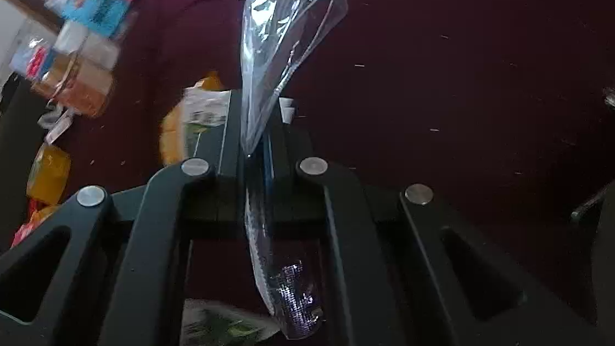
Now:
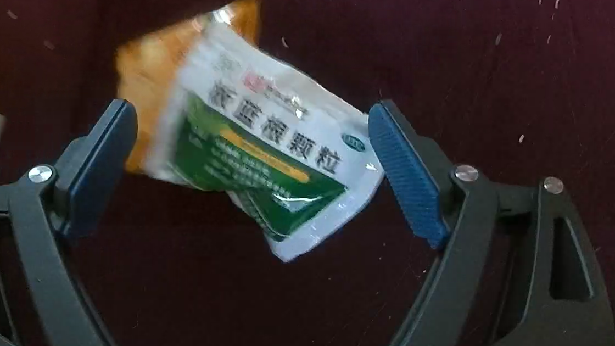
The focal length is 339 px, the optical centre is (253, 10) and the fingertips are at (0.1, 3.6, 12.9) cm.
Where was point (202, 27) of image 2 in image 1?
[184, 93]
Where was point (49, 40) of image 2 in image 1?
[122, 160]
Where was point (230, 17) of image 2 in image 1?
[199, 84]
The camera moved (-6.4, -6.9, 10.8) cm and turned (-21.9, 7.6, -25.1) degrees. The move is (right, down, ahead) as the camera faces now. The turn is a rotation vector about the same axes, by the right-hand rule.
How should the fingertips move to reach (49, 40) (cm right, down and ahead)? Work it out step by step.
Match in image 1: (122, 160)
Lens distortion: too large to triangulate
Depth by eye: about 22.8 cm
Right of the camera: about -15.8 cm
Down from the camera: about 2.4 cm
Offset = (right, down, depth) - fingertips = (-15.8, 2.4, 22.8) - (0.1, 3.6, 12.9) = (-15.9, -1.2, 9.9) cm
Between the fingers? no
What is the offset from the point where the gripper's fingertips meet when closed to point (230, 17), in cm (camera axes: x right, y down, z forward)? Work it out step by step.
Match in image 1: (199, 84)
Lens distortion: small
Without the rotation = (199, 84) rotated by (21.9, -7.6, 25.1) degrees = (153, -84)
Disparity in y = -84 - 17 = -101 px
Pixels from centre = -84 - 10 = -94 px
Depth = (focal length * move down - pixels from centre * move ahead) / disparity = (339 * (-6.9) - (-94) * 10.8) / (-101) = (-2339.1 - (-1015.2)) / (-101) = -1323.9 / (-101) = 13.1 cm
Right of the camera = (x - centre x) * depth / focal length = (230 - 253) * 13.1 / 339 = -0.9 cm
Down from the camera = (y - centre y) * depth / focal length = (17 - 10) * 13.1 / 339 = 0.3 cm
Offset = (right, down, depth) - fingertips = (-0.9, 0.3, 13.1) - (0.1, 3.6, 12.9) = (-1.0, -3.3, 0.2) cm
Between the fingers? no
